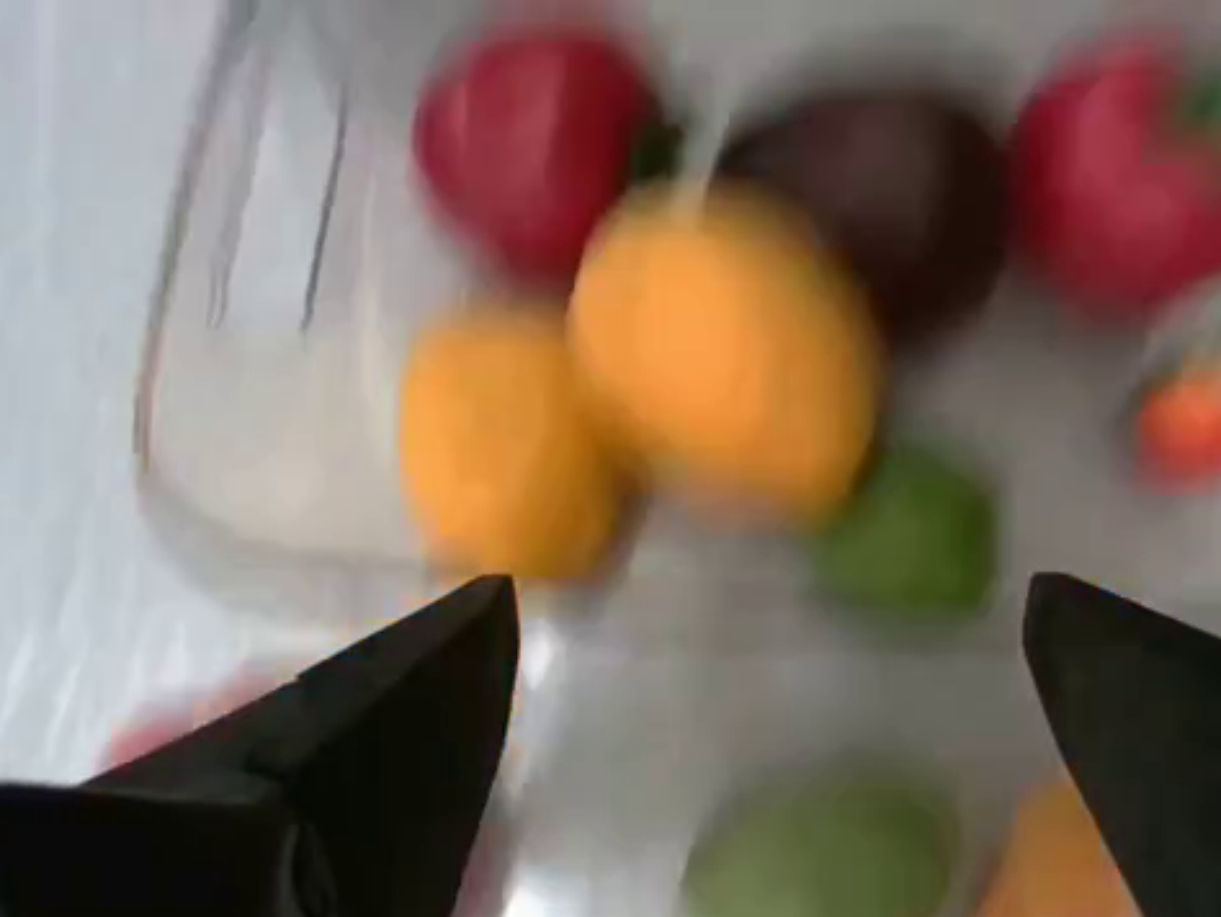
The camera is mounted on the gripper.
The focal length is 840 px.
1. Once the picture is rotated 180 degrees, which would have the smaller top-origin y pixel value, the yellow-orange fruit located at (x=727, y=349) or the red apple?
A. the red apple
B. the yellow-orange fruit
B
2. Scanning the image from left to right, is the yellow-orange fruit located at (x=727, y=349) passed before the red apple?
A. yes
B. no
B
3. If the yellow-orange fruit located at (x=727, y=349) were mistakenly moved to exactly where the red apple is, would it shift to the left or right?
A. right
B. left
B
